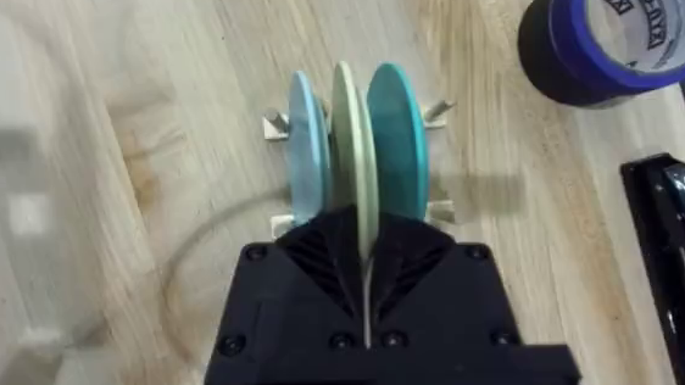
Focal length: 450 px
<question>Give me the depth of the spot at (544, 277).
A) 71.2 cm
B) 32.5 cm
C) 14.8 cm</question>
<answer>B)</answer>
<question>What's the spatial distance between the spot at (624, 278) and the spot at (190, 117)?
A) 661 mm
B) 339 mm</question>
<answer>B)</answer>
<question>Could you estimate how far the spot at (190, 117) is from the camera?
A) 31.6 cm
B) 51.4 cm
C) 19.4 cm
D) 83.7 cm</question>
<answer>A)</answer>
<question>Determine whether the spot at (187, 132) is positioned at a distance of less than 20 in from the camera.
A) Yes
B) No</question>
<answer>A)</answer>
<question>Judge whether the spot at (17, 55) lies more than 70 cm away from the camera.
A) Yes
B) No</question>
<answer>B)</answer>
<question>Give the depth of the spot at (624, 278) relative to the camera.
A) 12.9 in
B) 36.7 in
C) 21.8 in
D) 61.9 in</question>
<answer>A)</answer>
